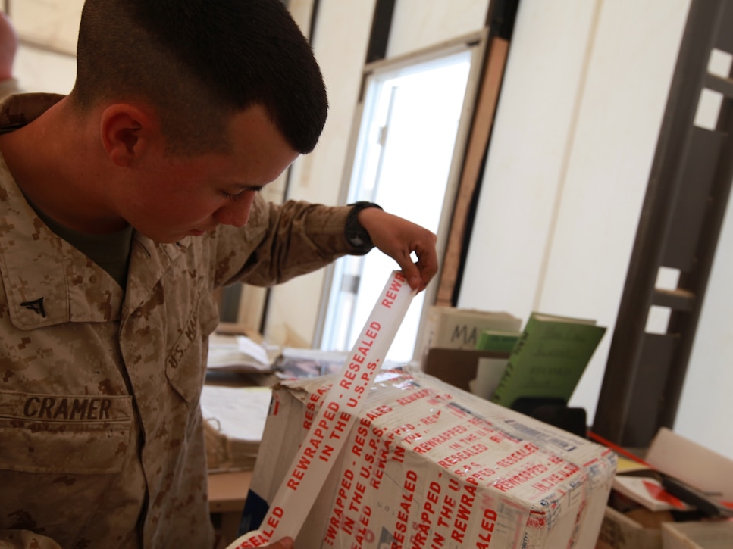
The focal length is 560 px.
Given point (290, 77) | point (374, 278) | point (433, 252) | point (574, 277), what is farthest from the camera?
point (374, 278)

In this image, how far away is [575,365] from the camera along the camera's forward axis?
121 cm

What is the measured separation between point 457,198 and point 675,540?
1498 millimetres

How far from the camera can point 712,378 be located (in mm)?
1419

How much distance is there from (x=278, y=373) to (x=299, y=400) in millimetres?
1031

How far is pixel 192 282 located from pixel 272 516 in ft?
1.23

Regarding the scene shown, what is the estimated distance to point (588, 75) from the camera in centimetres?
174

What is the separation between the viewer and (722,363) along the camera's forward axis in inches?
54.8

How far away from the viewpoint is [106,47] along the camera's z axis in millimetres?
628

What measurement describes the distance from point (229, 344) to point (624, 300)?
134 cm

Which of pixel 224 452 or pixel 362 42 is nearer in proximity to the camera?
pixel 224 452

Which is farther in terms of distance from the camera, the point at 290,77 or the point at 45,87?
the point at 45,87

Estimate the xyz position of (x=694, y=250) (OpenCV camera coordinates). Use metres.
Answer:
(0.76, -0.06, 1.29)

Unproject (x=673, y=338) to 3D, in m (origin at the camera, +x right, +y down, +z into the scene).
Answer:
(0.72, 0.15, 1.31)

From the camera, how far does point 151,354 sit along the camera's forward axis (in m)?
0.78

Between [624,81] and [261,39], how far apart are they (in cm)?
136

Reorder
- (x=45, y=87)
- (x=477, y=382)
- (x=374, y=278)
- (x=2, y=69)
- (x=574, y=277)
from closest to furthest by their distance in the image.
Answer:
(x=477, y=382)
(x=574, y=277)
(x=2, y=69)
(x=374, y=278)
(x=45, y=87)

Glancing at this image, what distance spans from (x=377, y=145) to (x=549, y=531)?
273cm

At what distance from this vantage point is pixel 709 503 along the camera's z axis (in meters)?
0.91

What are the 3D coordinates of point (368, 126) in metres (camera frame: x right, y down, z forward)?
(0.01, -0.83, 3.17)

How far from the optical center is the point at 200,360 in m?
0.90

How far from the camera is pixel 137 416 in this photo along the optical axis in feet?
2.50

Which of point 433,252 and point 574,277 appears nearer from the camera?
point 433,252
